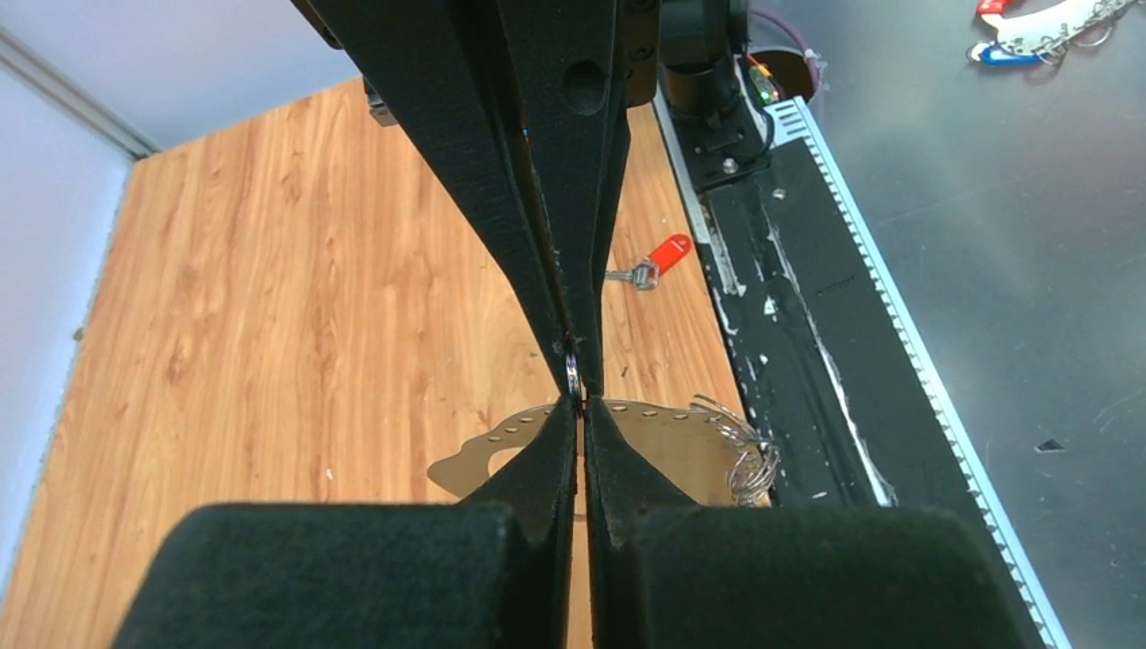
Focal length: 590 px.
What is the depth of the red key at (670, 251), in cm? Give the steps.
Actual size ~ 3.8 cm
Edge pixels: (655, 264), (689, 236)
Apparent size = sqrt((689 - 655)**2 + (264 - 236)**2) = 44 px
Distance = focal length * actual size / apparent size = 590 * 3.8 / 44 = 51.0 cm
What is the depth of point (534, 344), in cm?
50.3
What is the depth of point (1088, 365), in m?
0.375
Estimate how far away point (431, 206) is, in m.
0.610
